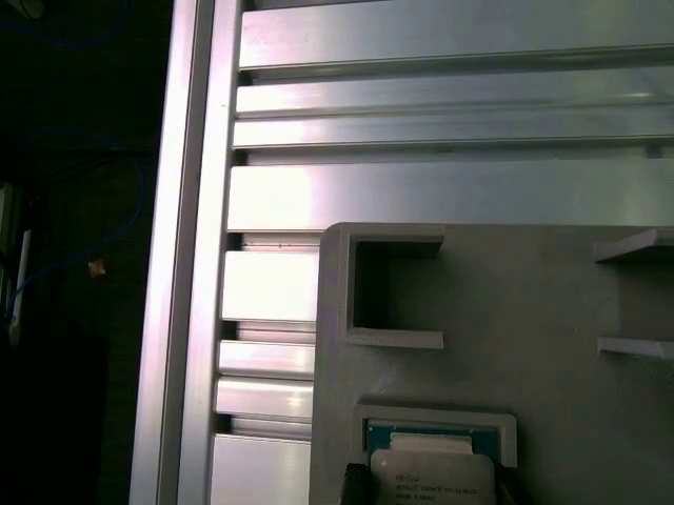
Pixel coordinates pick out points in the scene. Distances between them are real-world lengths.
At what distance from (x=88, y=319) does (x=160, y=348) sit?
1029mm

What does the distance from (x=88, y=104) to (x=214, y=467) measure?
49.46 inches

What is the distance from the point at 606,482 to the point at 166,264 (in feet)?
0.641

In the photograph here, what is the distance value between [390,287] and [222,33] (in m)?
0.148

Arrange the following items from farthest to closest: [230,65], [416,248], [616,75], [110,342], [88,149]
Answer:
[88,149] → [110,342] → [230,65] → [616,75] → [416,248]

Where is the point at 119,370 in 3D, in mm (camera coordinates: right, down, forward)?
(-538, 279, 1020)

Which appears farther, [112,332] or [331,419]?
[112,332]

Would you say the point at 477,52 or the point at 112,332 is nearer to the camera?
the point at 477,52

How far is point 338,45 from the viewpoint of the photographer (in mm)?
192

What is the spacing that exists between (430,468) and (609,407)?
7.7cm

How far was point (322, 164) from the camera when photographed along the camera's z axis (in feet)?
0.610

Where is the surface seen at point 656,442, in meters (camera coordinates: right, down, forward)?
(0.116, 0.067, 0.149)

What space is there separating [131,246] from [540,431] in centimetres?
109.0

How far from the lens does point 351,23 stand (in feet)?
0.630

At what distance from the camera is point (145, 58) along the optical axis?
1.131 metres

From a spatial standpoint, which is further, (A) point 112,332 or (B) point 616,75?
(A) point 112,332

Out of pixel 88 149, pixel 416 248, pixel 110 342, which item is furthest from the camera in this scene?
pixel 88 149

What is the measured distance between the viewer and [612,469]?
0.150 meters

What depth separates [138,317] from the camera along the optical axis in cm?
103.3

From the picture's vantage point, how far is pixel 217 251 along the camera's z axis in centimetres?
18.7

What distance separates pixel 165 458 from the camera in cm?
17.9

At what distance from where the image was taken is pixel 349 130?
0.614ft

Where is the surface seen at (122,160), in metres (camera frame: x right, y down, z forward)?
(-0.567, -0.258, 1.092)
